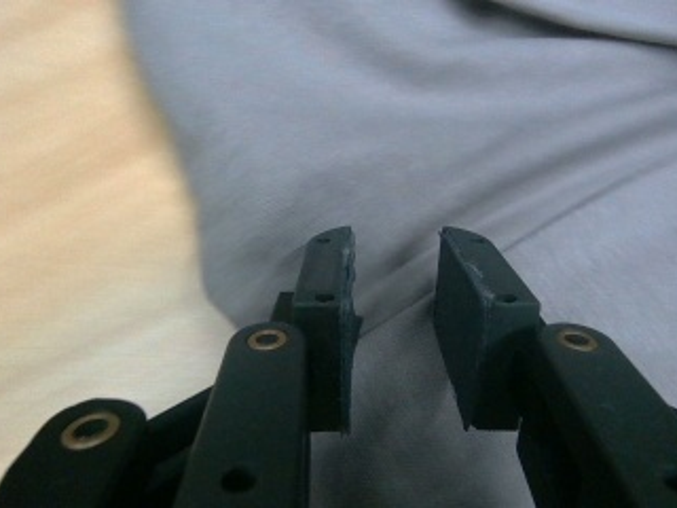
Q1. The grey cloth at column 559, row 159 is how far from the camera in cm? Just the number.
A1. 10.9

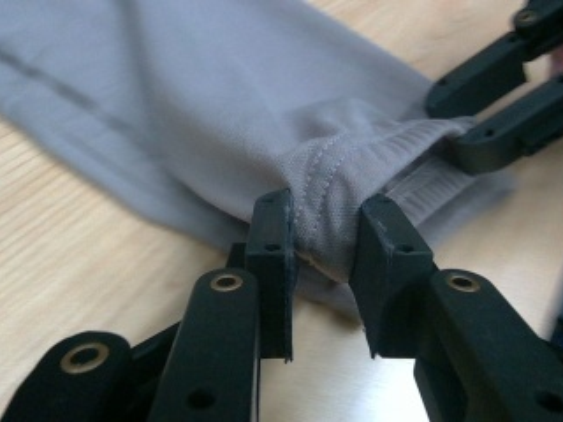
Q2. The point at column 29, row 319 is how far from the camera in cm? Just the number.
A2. 13.0

